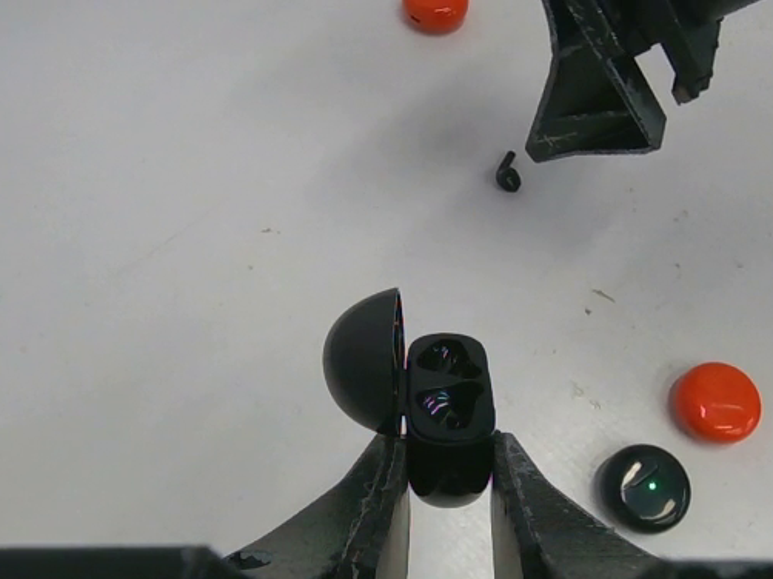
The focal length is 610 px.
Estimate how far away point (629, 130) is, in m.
0.29
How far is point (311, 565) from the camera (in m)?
0.07
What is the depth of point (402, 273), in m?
0.38
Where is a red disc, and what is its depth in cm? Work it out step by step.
Location: (716, 398)
Edge pixels: (675, 393), (761, 411)
Apparent size = sqrt((761 - 675)**2 + (411 - 393)**2) = 88 px
Actual size ~ 4.9 cm
Depth = focal length * actual size / apparent size = 610 * 4.9 / 88 = 34.0 cm
